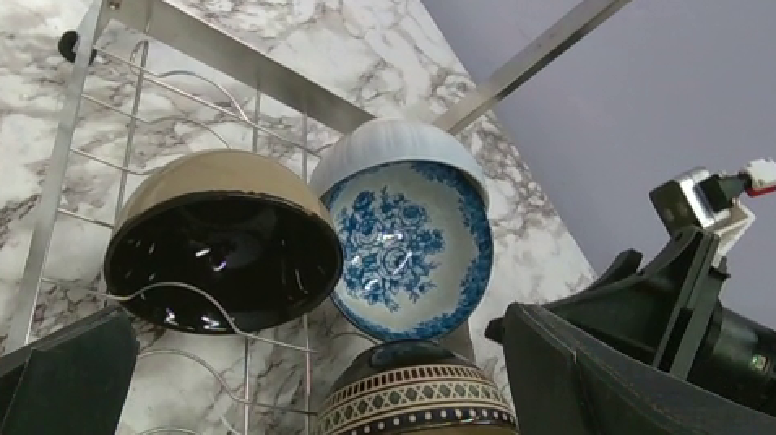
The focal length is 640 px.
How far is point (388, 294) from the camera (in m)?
0.42
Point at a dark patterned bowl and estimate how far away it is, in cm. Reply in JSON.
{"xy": [413, 413], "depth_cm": 29.5}
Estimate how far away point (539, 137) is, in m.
0.83
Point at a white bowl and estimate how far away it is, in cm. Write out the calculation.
Pixel: (380, 142)
Edge pixels: (323, 155), (477, 164)
Size in the image = sqrt((477 - 323)^2 + (164 - 155)^2) = 154 px
Real size: about 9.2 cm
Distance from the camera = focal length * real size / size in the image = 640 * 9.2 / 154 = 38.2 cm
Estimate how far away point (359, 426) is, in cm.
30.0
